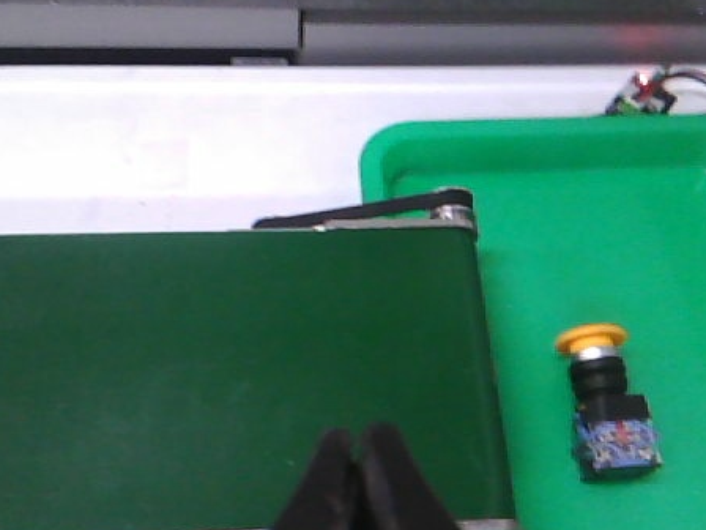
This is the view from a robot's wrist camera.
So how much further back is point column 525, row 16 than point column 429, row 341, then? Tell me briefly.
6 inches more distance.
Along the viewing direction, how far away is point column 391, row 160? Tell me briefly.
19 inches from the camera.
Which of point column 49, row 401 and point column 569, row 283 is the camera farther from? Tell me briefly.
Point column 569, row 283 is deeper.
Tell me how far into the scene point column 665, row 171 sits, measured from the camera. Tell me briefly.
The depth is 20 inches.
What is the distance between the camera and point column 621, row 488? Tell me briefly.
16 inches from the camera.
